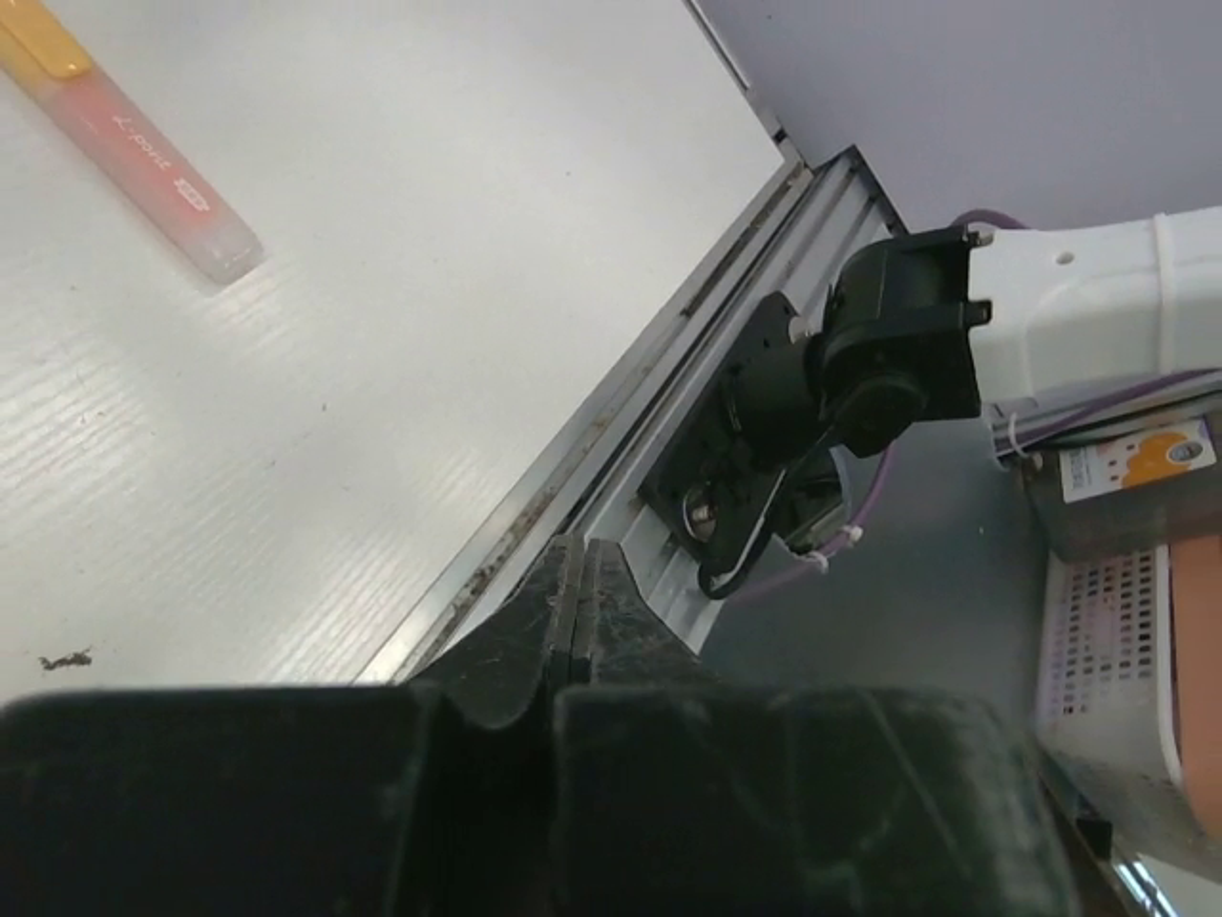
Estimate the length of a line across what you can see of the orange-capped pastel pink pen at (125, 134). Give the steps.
Real span ≈ 2.2 cm
Endpoints: (96, 162), (145, 116)
Apparent span = √((145 - 96)² + (162 - 116)²) = 67 px
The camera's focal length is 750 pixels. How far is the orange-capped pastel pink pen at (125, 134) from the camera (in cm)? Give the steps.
Distance = focal length × real span / apparent span = 750 × 2.2 / 67 = 24.6 cm
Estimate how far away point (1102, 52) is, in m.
0.493
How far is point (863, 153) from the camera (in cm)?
60.6
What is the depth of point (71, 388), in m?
0.232
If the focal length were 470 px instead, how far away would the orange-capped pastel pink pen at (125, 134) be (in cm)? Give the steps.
Distance = focal length × real span / apparent span = 470 × 2.2 / 67 = 15.4 cm
